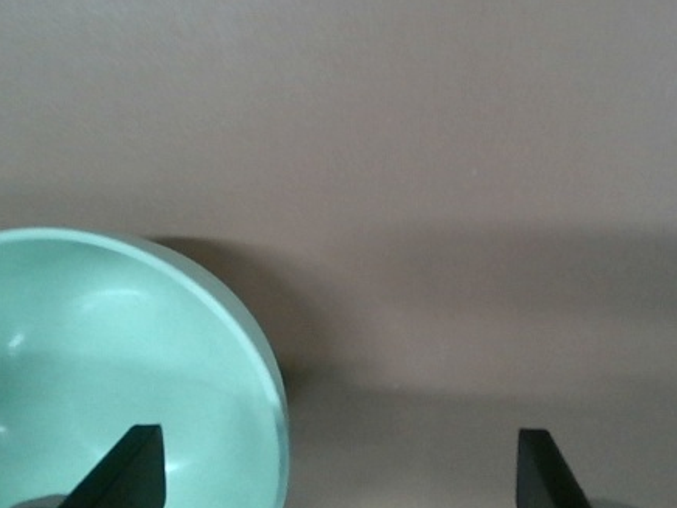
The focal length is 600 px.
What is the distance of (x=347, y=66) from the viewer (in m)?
0.208

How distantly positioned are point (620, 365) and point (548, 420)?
34 mm

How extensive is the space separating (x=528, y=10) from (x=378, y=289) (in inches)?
4.42

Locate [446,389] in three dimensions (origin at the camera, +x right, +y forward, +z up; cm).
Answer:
(4.2, 23.0, -5.2)

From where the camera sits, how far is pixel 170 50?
21.5 centimetres

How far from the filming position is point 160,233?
231 mm

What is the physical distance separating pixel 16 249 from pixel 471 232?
0.494ft

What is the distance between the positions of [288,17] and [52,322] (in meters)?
0.144

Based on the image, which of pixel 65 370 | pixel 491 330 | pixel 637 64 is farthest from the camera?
pixel 65 370

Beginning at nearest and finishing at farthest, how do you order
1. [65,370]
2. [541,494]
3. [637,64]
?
[541,494]
[637,64]
[65,370]

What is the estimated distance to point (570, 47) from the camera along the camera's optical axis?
0.198 metres

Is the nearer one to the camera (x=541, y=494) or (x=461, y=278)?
(x=541, y=494)

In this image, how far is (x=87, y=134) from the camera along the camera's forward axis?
22.5cm

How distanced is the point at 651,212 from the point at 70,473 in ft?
0.798

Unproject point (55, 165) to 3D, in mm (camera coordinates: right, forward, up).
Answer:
(-105, 230, 33)

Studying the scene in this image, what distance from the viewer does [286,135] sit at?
21.6 centimetres

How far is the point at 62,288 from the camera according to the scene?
0.759 feet

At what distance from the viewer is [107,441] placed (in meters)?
0.250

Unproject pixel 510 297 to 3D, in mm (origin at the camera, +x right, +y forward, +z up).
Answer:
(64, 220, -16)

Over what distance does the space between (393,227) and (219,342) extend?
0.079m

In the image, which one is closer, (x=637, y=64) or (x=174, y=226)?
(x=637, y=64)

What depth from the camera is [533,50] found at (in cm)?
19.9
